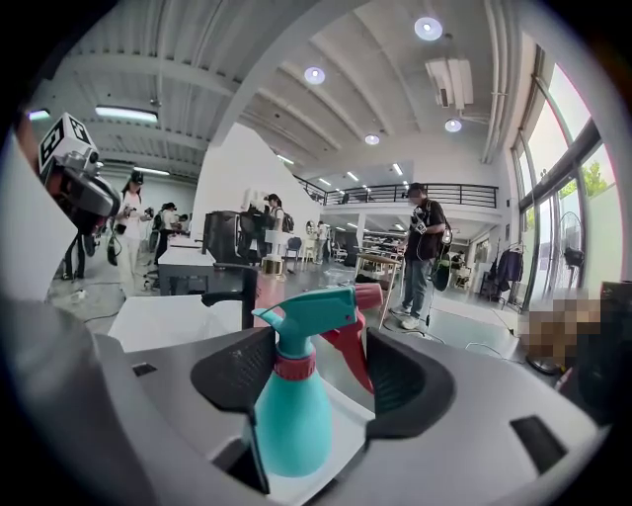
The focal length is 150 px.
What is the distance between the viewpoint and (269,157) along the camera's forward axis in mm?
4109

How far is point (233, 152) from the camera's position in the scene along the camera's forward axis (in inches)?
118.96

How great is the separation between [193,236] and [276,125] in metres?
6.408

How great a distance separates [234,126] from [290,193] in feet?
8.779

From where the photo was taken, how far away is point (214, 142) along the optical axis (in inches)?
85.80

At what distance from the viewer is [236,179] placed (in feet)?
11.099

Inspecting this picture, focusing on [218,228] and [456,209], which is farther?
[456,209]

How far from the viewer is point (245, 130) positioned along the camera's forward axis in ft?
10.383

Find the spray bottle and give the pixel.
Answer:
[290,414]

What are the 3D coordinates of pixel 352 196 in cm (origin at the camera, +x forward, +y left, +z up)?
(762.4, -164.2, 304.4)

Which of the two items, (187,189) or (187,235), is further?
(187,189)

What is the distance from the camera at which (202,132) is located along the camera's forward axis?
2088 mm

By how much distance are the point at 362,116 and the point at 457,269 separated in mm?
7636

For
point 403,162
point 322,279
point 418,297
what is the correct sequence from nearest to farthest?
point 418,297 < point 322,279 < point 403,162

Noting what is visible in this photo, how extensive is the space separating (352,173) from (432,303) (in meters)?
7.448

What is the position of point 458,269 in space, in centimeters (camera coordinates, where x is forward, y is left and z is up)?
(500.0, -580.3, -68.2)

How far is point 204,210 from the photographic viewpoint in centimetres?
264.0

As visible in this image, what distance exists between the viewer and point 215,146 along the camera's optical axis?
7.591ft
